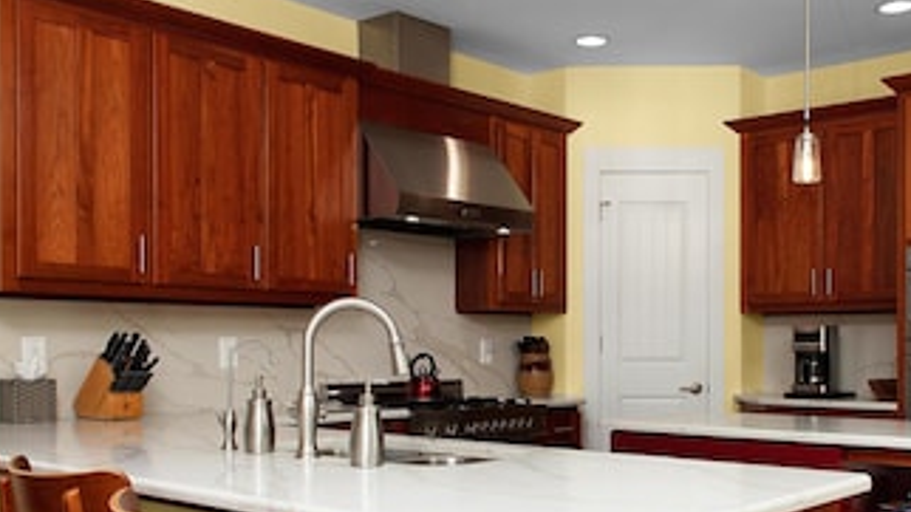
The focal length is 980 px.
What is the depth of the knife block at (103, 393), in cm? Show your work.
Endpoints: (74, 395), (144, 395)
True size ≈ 24.5 cm
Size in pixels = 144 − 74 = 70 px
Distance from the camera = focal length × true size / size in pixels = 980 × 24.5 / 70 = 343.0 cm
